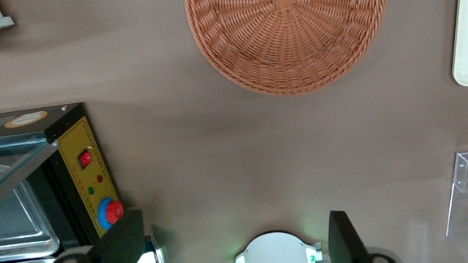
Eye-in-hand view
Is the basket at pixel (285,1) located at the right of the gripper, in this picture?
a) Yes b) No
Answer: a)
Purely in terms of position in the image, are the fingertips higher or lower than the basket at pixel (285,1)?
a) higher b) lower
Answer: b)
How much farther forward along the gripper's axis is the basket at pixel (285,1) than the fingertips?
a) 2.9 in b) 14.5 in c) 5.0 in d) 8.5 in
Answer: b)
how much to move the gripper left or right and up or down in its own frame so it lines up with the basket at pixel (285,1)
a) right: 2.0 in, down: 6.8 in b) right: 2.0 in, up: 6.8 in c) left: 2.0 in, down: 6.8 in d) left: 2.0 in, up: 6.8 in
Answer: b)
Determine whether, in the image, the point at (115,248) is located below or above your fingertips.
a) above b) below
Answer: b)
